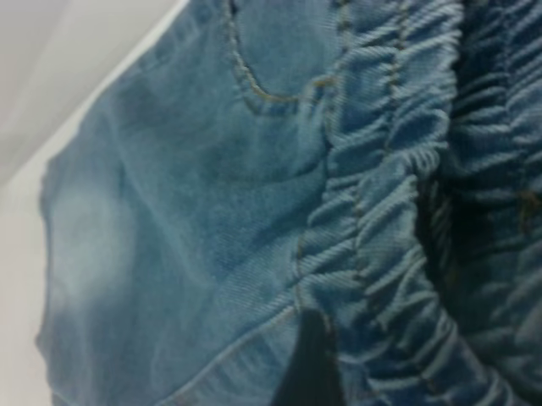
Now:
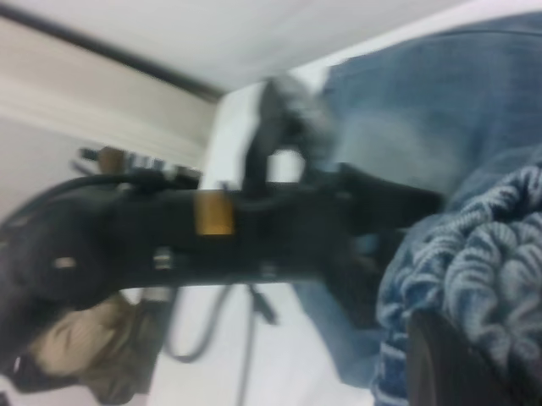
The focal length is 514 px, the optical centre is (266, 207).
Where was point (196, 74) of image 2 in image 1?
out of view
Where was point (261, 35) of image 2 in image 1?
out of view
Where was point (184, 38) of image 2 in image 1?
out of view
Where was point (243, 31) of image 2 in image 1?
out of view
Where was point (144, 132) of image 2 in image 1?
out of view
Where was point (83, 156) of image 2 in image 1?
out of view
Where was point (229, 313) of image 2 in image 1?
out of view
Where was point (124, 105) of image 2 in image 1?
out of view
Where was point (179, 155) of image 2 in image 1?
out of view
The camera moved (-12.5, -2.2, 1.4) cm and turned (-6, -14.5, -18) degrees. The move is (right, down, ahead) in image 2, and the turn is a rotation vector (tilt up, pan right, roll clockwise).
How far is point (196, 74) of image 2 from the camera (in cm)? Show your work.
Match in image 1: out of view, so can't triangulate
Estimated depth ~ 95.2 cm
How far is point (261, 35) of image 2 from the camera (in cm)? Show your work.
Match in image 1: out of view, so can't triangulate
Estimated depth ~ 72.5 cm
